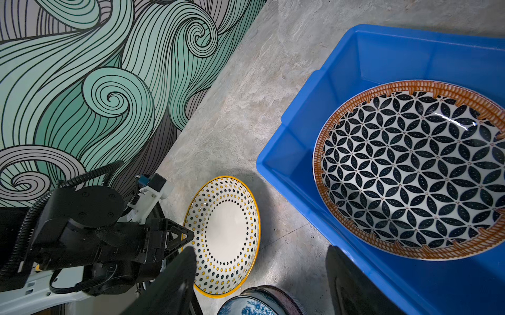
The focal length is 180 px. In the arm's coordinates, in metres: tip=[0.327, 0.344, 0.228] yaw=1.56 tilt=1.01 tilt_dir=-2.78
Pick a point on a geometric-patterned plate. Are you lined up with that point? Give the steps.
Geometric-patterned plate: at (409, 152)
Spot straight below the gripper: (332, 248)
Gap right in the image ≈ 0.121 m
Gap up in the image ≈ 0.106 m
Image right, in the arm's axes = (cos(yaw), sin(yaw)) = (cos(1.56), sin(1.56)) = (0.011, 1.000)
Image up, in the arm's axes = (-sin(yaw), cos(yaw)) = (-1.000, 0.011)
Move = gap right · image right + gap up · image up = 0.121 · (0.011, 1.000) + 0.106 · (-1.000, 0.011) = (-0.105, 0.122) m
Goal = tip + move = (0.327, 0.344) + (-0.105, 0.122) = (0.222, 0.466) m
Distance to move = √((-0.105)² + 0.122²) = 0.161 m
Lined up (within 0.02 m)? 0.161 ≥ 0.02, so no
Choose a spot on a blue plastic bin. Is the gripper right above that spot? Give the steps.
Blue plastic bin: at (377, 55)
Spot straight below the gripper: (332, 248)
Gap right in the image ≈ 0.116 m
Gap up in the image ≈ 0.235 m
Image right, in the arm's axes = (cos(yaw), sin(yaw)) = (cos(1.56), sin(1.56)) = (0.011, 1.000)
Image up, in the arm's axes = (-sin(yaw), cos(yaw)) = (-1.000, 0.011)
Move = gap right · image right + gap up · image up = 0.116 · (0.011, 1.000) + 0.235 · (-1.000, 0.011) = (-0.234, 0.119) m
Goal = tip + move = (0.327, 0.344) + (-0.234, 0.119) = (0.093, 0.463) m
Distance to move = √((-0.234)² + 0.119²) = 0.263 m
Lined up (within 0.02 m)? 0.263 ≥ 0.02, so no
